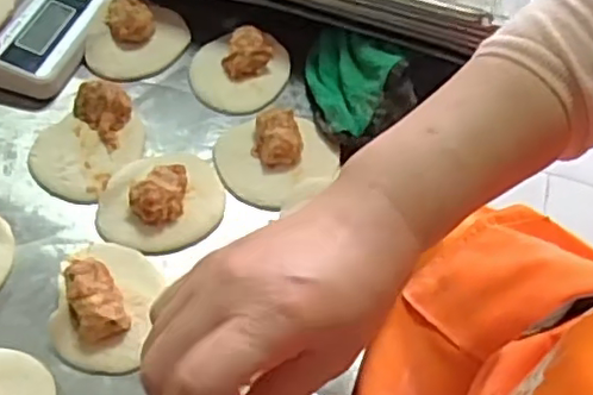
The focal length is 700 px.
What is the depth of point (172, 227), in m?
0.513
